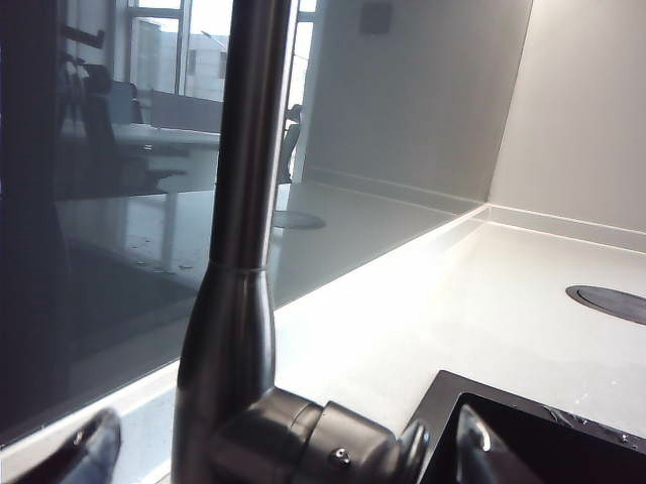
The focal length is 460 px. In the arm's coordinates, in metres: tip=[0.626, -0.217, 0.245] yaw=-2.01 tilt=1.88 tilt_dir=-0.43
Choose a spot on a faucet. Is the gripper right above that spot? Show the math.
Faucet: pixel (243, 429)
Spot straight below the gripper: below the picture
Error right in the picture ≈ -0.022 m
Error up in the picture ≈ 0.078 m
Picture right, in the arm's axes = (cos(yaw), sin(yaw)) = (cos(-2.01), sin(-2.01)) = (-0.425, -0.905)
Picture up, in the arm's axes = (-sin(yaw), cos(yaw)) = (0.905, -0.425)
Move = error right × picture right + error up × picture up = -0.022 × (-0.425, -0.905) + 0.078 × (0.905, -0.425) = (0.080, -0.013) m
Target = tip + move = (0.626, -0.217) + (0.080, -0.013) = (0.706, -0.230) m
Distance to move = √(0.080² + (-0.013)²) = 0.081 m
Lined up (within 0.02 m)? 0.081 ≥ 0.02, so no
